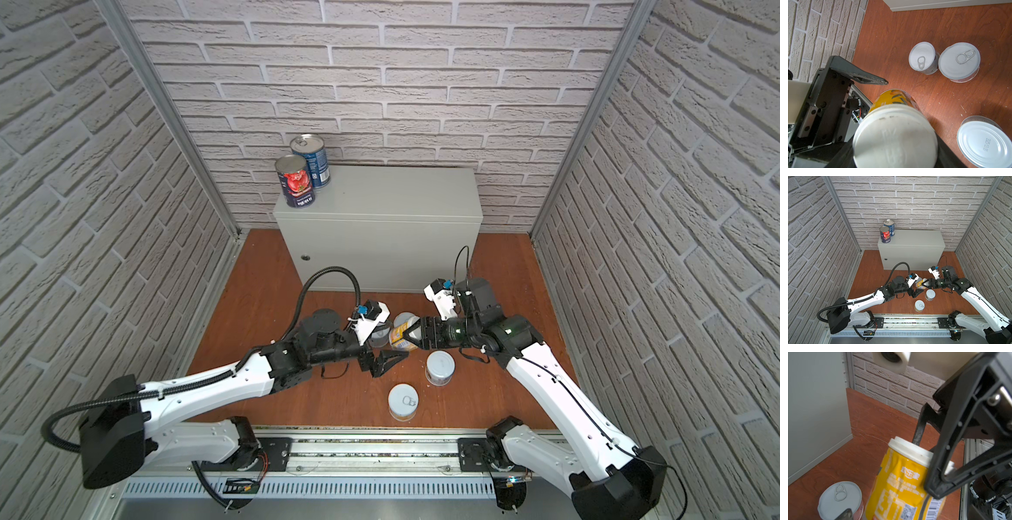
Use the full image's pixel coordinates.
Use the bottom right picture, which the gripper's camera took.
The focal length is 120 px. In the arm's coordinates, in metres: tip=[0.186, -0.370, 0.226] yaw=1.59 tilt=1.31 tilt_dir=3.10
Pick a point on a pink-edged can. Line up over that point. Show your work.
Pink-edged can: pixel (839, 499)
Where the gripper would land: (910, 514)
Offset right in the picture ≈ -0.110 m
Offset up in the picture ≈ 0.071 m
Picture right, in the arm's axes = (cos(yaw), sin(yaw)) = (cos(1.59), sin(1.59)) = (-0.019, 1.000)
Picture up, in the arm's axes = (-sin(yaw), cos(yaw)) = (-1.000, -0.019)
Move = offset right · picture right + offset up · picture up = -0.110 · (-0.019, 1.000) + 0.071 · (-1.000, -0.019) = (-0.069, -0.111) m
New position = tip + move = (0.186, -0.370) + (-0.069, -0.111) = (0.117, -0.481) m
Distance to move = √((-0.069)² + (-0.111)²) = 0.131 m
Lined up already (within 0.02 m)? 0.131 ≥ 0.02, so no
